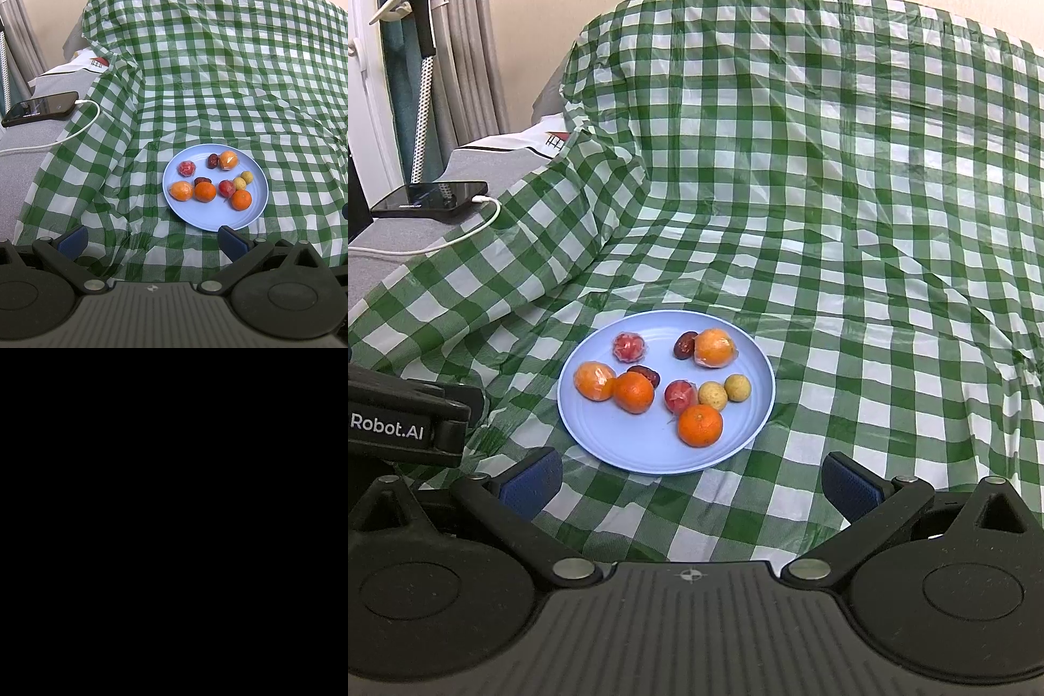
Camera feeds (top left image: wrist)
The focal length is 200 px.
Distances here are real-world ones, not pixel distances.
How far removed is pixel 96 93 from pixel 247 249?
1.391ft

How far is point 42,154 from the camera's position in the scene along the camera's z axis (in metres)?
0.247

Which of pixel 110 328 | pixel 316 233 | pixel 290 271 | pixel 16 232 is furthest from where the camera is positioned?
pixel 316 233

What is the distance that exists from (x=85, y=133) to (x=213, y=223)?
0.277 meters

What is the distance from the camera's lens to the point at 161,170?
1.327 feet

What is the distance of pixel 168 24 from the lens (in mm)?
514

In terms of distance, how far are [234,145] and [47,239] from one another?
42.2 centimetres

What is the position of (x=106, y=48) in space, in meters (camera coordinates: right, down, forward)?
(-0.212, -0.423, 0.540)

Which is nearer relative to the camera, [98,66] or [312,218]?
[312,218]

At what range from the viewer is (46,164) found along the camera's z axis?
243mm

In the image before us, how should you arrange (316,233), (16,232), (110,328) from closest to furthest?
(110,328), (16,232), (316,233)

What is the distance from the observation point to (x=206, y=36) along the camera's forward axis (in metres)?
0.527

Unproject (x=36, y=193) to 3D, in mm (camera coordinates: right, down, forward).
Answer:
(-176, 25, 213)

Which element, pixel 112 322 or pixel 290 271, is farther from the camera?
pixel 290 271

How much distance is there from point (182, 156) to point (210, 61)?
386 mm

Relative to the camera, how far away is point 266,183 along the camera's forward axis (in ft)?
1.147

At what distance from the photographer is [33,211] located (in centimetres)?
19.7

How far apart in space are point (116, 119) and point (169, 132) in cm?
13.2

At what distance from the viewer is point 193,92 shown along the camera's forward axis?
60.1 cm

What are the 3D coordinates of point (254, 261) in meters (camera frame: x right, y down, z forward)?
(0.036, 0.037, 0.075)

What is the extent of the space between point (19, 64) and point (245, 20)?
35.97 inches

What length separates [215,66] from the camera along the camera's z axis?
1.892 feet

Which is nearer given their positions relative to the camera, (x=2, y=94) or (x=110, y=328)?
(x=110, y=328)
